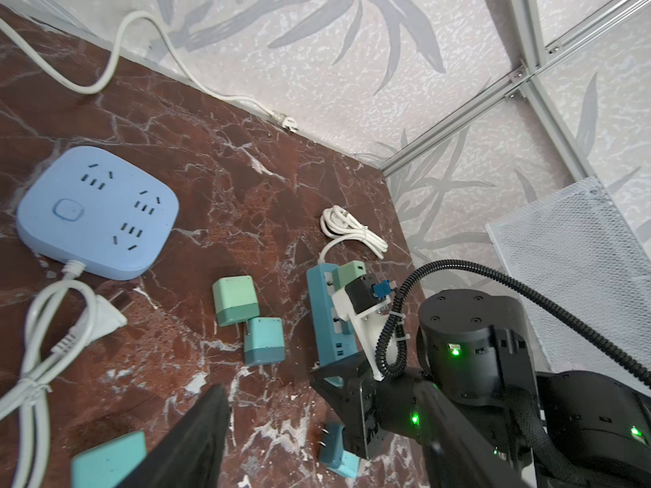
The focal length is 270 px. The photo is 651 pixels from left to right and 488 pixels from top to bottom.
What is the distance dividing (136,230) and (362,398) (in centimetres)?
24.8

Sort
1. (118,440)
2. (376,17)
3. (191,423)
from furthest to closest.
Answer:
(376,17), (118,440), (191,423)

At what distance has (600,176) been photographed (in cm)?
52.6

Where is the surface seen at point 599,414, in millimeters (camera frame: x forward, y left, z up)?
(181, -179, -104)

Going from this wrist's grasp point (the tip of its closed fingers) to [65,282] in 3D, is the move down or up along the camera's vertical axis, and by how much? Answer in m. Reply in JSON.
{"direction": "up", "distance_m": 0.024}

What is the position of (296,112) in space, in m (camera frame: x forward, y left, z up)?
(0.549, 0.059, 0.246)

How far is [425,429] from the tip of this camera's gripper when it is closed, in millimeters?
34

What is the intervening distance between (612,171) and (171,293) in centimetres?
75.4

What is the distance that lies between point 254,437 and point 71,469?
147mm

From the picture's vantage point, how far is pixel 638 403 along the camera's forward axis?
0.19 metres

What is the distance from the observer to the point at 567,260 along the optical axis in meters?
0.52

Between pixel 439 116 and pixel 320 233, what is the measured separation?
1.496 feet

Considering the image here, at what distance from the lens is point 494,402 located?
0.19 metres

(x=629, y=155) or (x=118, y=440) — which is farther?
(x=629, y=155)

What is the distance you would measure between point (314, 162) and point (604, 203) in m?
0.49

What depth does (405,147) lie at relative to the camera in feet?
2.52

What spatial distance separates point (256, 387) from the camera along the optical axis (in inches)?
12.03

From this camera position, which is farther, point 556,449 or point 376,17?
point 376,17

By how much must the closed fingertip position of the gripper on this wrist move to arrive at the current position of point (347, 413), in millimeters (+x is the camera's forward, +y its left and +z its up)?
(156, -22, -93)

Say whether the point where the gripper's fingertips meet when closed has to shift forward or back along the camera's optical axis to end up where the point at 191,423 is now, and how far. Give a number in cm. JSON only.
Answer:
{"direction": "back", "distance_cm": 2.0}

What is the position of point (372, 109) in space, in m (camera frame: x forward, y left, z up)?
(0.600, -0.102, 0.276)

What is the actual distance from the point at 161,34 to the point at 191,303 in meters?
0.33

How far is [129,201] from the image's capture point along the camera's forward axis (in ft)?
0.83

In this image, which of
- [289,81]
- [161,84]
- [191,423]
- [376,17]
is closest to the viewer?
[191,423]

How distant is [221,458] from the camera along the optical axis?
0.09m

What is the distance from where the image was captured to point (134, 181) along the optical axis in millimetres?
263

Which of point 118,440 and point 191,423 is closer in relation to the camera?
point 191,423
